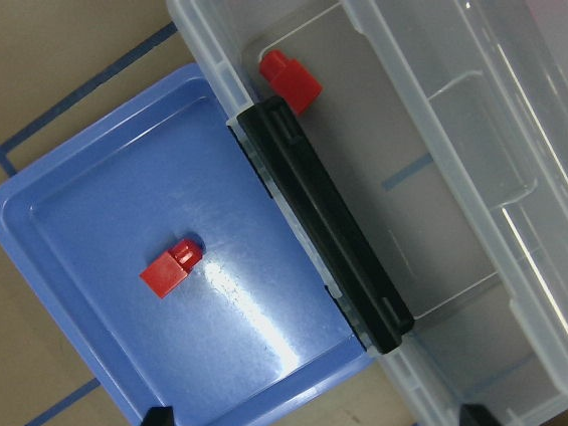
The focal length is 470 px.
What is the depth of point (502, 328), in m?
0.483
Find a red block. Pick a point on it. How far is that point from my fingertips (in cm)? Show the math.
Where the fingertips would meet: at (319, 409), depth ≈ 16.0 cm
Red block: at (165, 273), depth ≈ 43.5 cm
Ahead = object depth - fingertip depth = 43.5 - 16.0 = 27.5 cm
Right of the fingertips ≈ -12.4 cm
Down from the fingertips ≈ -2.7 cm
Distance = √(ahead² + right² + down²) = √(27.5² + (-12.4)² + (-2.7)²) = 30.3 cm
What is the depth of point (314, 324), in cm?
47.7
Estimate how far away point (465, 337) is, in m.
0.483
